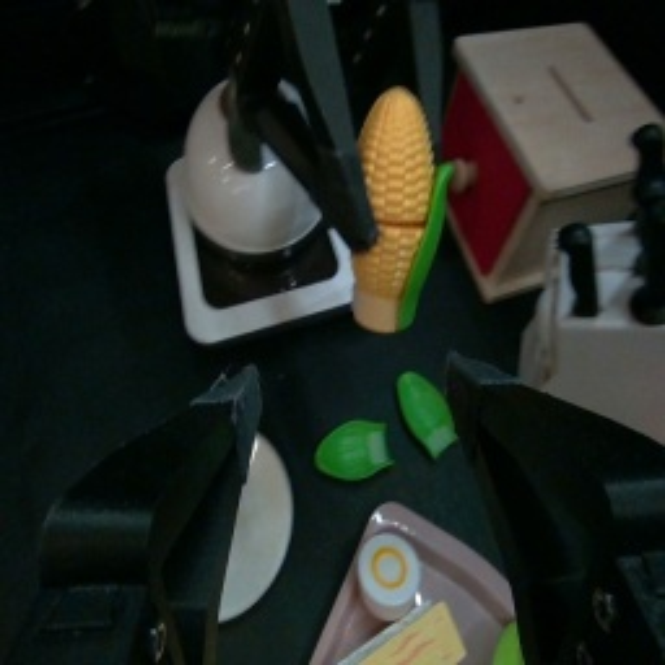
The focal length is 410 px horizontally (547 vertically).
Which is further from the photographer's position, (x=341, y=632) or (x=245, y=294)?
(x=245, y=294)

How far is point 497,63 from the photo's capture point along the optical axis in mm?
352

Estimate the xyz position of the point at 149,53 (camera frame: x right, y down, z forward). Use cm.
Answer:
(-17.7, -20.4, 39.2)

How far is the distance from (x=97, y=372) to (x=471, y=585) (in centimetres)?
29.2

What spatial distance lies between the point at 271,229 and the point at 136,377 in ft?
0.438

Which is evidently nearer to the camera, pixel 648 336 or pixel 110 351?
pixel 648 336

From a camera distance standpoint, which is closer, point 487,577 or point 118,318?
point 487,577

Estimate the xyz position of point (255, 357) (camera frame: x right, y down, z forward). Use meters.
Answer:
(-0.061, 0.014, 0.327)

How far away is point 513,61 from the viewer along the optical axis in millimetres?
356

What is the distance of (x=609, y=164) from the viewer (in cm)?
30.8

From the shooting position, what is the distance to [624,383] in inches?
9.97

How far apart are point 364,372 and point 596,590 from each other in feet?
0.835

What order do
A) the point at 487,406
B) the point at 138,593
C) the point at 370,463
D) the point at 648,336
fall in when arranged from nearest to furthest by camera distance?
the point at 138,593 < the point at 487,406 < the point at 648,336 < the point at 370,463

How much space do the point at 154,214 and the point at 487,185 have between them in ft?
0.995

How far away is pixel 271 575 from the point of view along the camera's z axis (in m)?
0.260

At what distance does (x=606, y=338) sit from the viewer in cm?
24.2

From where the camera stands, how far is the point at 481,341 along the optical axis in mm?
352

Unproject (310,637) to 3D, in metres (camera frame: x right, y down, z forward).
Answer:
(-0.013, 0.141, 0.250)

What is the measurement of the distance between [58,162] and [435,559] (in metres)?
0.439

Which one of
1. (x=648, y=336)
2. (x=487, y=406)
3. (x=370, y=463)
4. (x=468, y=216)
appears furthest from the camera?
(x=468, y=216)

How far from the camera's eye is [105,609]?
0.069 m

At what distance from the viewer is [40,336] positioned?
12.54 inches

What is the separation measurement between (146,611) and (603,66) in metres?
0.461
